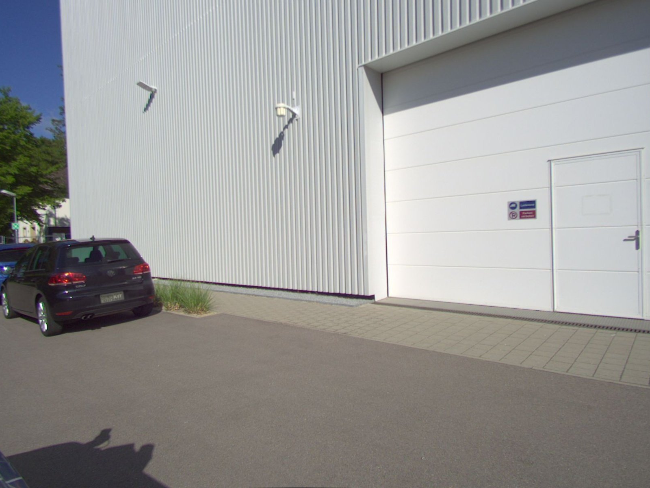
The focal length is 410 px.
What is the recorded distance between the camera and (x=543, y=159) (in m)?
6.35

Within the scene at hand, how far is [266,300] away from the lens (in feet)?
27.9

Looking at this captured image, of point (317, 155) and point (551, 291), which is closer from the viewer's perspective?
point (551, 291)

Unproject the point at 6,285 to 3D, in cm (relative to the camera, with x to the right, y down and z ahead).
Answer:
(-610, 77, 744)

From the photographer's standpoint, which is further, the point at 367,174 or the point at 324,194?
the point at 324,194

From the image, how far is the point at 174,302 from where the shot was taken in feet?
25.0

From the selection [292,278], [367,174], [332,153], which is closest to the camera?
[367,174]

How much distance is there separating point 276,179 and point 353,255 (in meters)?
2.67

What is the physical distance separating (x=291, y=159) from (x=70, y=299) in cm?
502

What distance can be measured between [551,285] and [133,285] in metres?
6.59

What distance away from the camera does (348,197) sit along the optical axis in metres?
7.93

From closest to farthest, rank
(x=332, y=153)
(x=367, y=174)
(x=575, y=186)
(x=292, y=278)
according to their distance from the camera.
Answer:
(x=575, y=186) → (x=367, y=174) → (x=332, y=153) → (x=292, y=278)

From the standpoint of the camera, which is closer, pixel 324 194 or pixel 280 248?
pixel 324 194

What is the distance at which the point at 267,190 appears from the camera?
370 inches

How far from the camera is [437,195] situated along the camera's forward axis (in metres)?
7.45

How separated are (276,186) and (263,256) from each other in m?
1.63

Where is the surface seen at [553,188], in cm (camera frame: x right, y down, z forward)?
(344, -81, 631)

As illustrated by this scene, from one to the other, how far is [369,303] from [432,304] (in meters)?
1.14

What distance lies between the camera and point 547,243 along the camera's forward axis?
6.40m

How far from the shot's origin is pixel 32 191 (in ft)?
104

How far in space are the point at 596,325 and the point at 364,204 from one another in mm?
3955

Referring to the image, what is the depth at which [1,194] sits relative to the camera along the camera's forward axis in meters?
28.4

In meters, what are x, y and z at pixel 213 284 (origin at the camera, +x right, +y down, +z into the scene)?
(-3.11, 1.10, 11.17)
